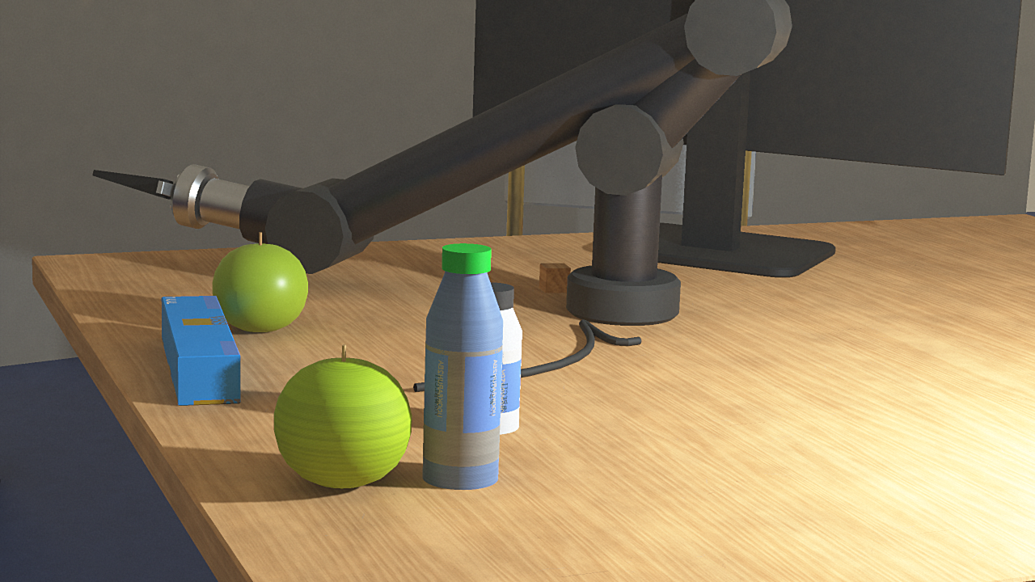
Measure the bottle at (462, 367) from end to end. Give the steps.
Actual size ~ 15.1 cm
Endpoints: (459, 489), (466, 244)
Size in the image = sqrt((466 - 459)**2 + (489 - 244)**2) = 245 px
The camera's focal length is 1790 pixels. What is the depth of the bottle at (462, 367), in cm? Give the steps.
Depth = focal length * actual size / size in the image = 1790 * 15.1 / 245 = 110.3 cm
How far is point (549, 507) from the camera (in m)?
1.074
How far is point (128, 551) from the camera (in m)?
3.209
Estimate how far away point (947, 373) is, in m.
1.417
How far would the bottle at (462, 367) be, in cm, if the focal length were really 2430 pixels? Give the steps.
Depth = focal length * actual size / size in the image = 2430 * 15.1 / 245 = 149.8 cm
